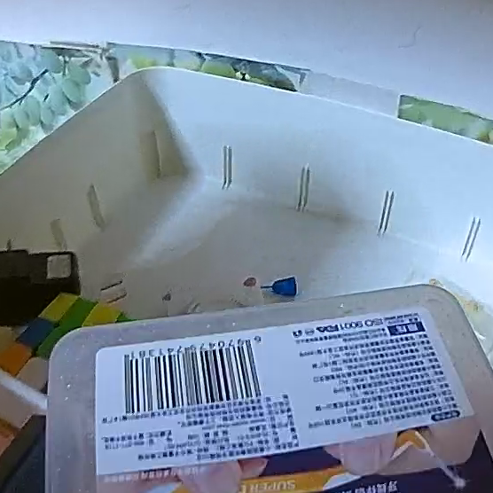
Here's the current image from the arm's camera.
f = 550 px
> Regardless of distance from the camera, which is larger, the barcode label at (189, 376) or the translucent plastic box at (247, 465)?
The translucent plastic box.
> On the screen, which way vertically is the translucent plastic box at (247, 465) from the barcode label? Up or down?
Down.
